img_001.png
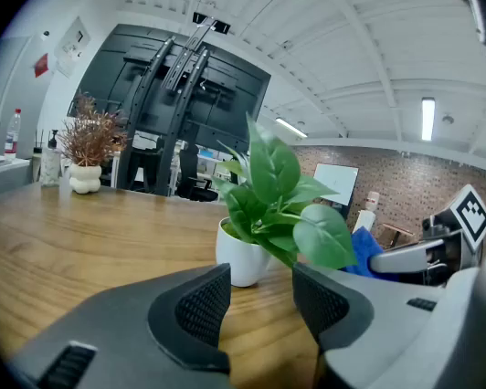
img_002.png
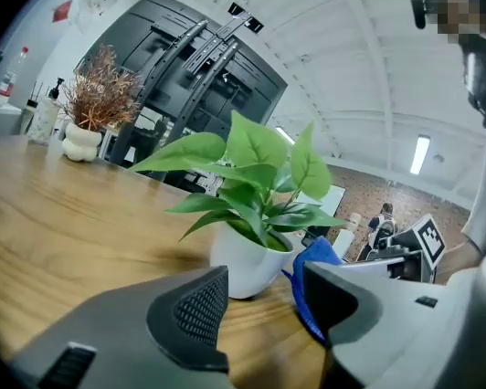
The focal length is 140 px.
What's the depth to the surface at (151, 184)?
About 0.403m.
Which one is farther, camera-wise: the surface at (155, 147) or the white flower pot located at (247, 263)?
The surface at (155, 147).
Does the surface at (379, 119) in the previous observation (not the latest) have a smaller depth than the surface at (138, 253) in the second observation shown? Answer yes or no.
No.
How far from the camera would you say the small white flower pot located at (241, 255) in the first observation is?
About 0.161m.
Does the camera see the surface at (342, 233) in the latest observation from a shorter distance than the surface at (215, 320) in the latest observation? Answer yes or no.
No.
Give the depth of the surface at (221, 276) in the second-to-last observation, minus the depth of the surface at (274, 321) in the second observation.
-0.039m.
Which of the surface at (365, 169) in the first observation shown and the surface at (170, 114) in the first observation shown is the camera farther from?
The surface at (365, 169) in the first observation shown.
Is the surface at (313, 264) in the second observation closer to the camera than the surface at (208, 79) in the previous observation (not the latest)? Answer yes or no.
Yes.
